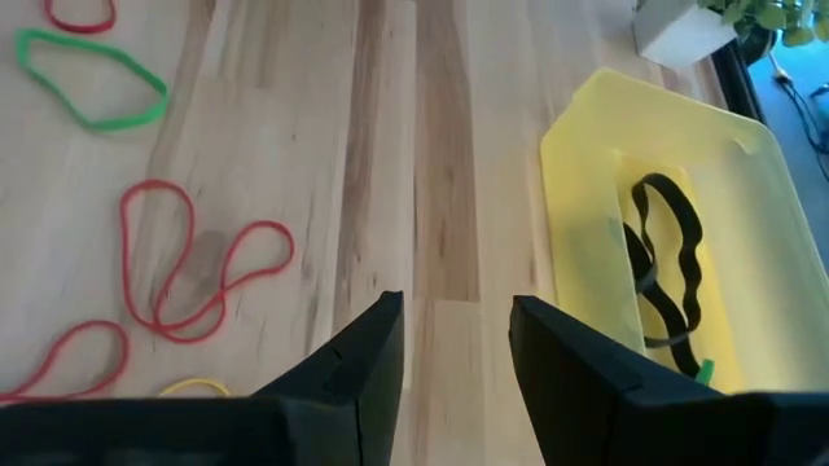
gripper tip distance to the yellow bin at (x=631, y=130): 279 mm
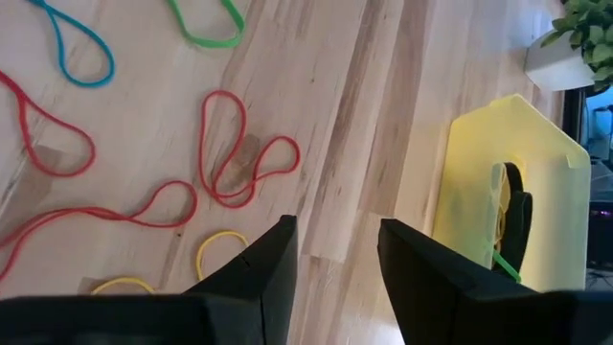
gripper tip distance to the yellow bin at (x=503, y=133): 267 mm
